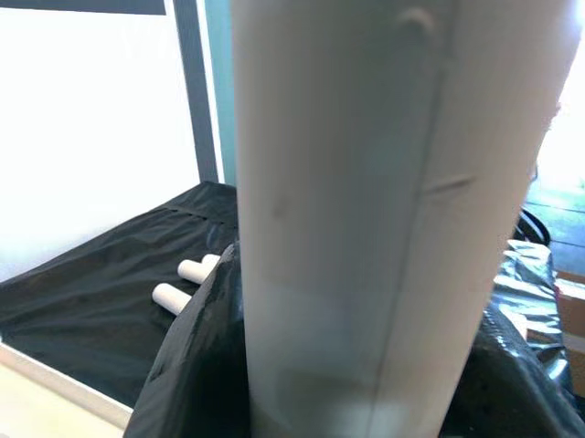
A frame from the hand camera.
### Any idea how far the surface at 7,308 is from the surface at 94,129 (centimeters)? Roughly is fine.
Roughly 33 cm in a straight line.

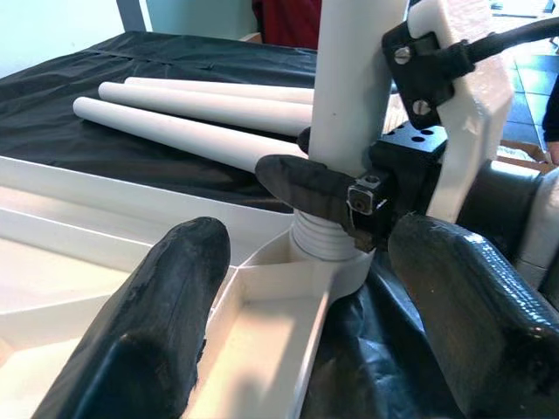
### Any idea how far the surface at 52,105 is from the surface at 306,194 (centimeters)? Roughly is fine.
Roughly 46 cm in a straight line.

